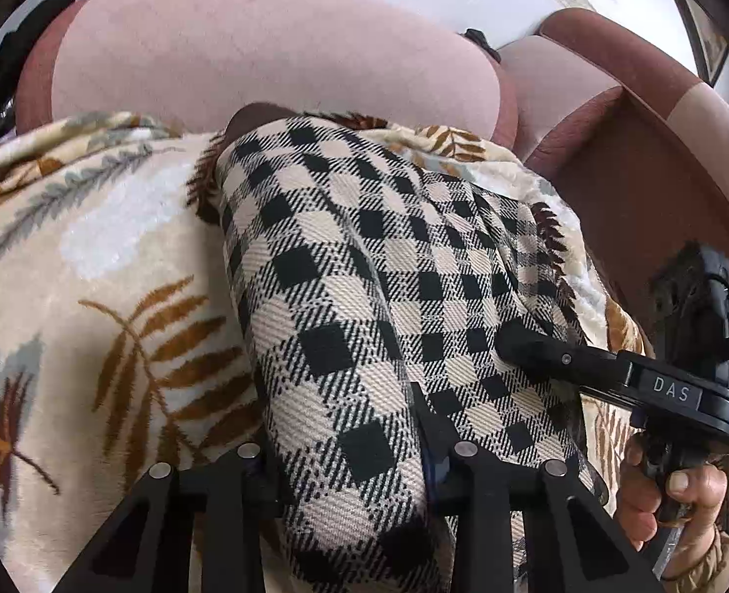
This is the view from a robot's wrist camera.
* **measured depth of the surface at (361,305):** 9.6 cm
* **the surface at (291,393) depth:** 8.2 cm
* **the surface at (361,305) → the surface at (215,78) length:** 32.0 cm
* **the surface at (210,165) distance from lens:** 23.1 cm
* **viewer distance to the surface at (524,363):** 14.5 cm
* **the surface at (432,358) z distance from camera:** 13.6 cm
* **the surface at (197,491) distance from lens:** 6.1 cm
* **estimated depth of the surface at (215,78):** 23.8 cm
